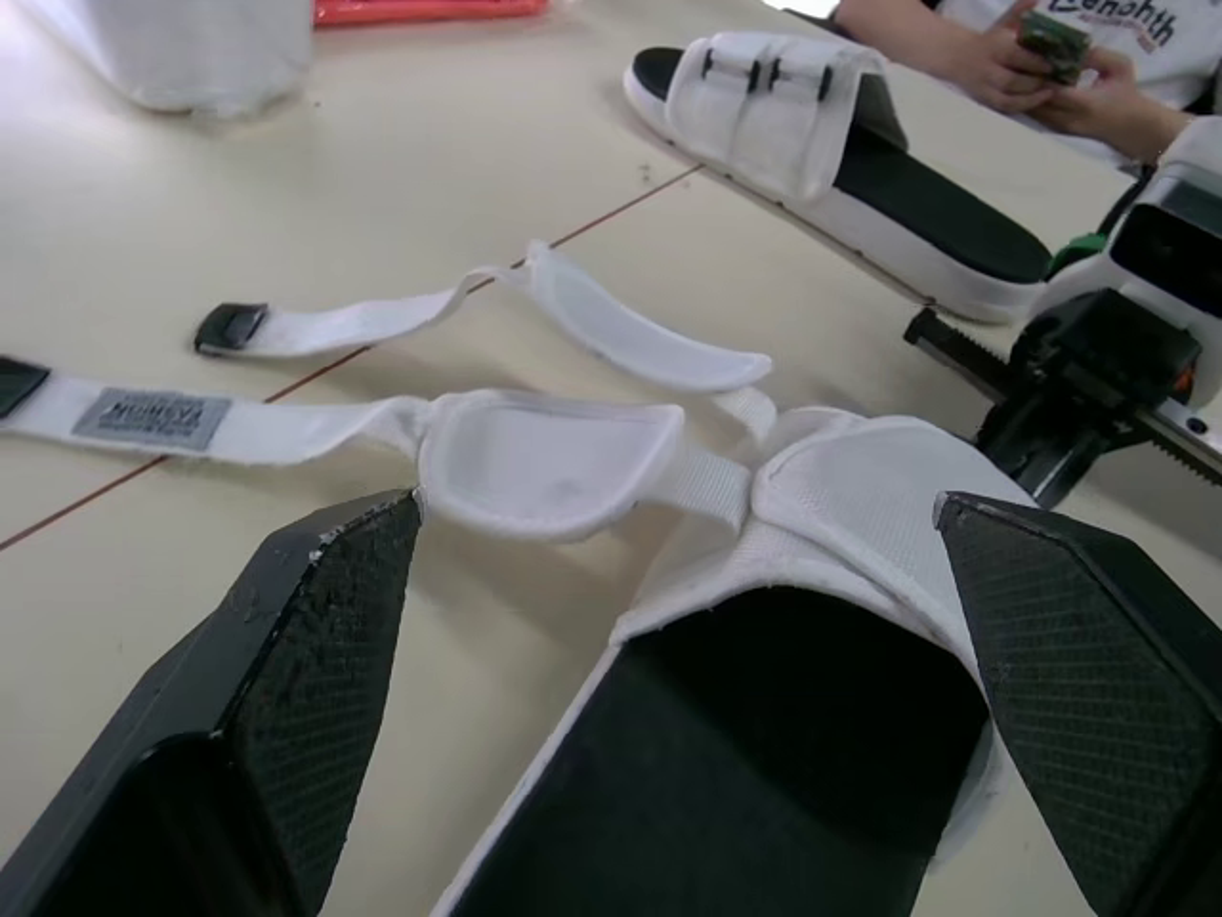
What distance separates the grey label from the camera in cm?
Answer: around 21.2 centimeters
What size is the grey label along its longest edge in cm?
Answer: around 3.6 centimeters
